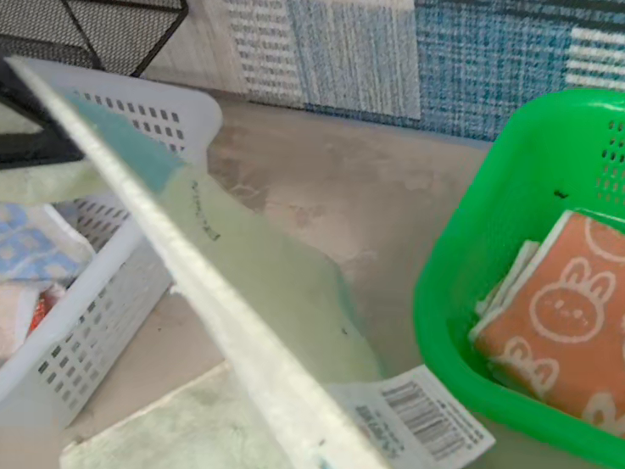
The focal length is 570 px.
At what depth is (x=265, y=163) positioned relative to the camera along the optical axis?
57.6 cm

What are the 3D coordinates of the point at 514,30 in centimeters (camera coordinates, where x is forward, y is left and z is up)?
(47.9, -17.7, 16.8)

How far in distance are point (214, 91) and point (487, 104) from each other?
310mm

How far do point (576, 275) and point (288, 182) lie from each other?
0.278 meters

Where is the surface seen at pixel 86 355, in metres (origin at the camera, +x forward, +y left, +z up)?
(0.419, 0.140, -0.075)

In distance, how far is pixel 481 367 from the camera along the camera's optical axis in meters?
0.347

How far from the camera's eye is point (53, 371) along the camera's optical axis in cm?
38.9

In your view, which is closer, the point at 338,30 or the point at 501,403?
the point at 501,403

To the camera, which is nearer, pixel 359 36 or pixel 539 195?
pixel 539 195

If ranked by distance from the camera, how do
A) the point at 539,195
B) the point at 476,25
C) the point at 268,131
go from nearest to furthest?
the point at 539,195 → the point at 476,25 → the point at 268,131

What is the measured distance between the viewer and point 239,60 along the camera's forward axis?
0.646 meters

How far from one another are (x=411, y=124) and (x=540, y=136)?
203mm

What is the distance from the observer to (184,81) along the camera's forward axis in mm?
701

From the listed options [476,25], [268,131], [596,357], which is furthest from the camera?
[268,131]

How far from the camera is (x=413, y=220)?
49.1 centimetres

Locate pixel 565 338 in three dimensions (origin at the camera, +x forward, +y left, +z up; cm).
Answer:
(35.4, -16.8, -6.5)

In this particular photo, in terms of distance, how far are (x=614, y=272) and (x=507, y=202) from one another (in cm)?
9.0

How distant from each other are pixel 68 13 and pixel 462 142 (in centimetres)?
42.3

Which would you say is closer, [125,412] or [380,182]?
[125,412]

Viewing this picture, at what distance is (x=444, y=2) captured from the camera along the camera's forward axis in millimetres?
494

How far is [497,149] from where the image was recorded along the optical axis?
38.7 cm

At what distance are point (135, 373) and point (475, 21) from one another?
0.382 meters

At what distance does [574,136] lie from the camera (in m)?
0.417
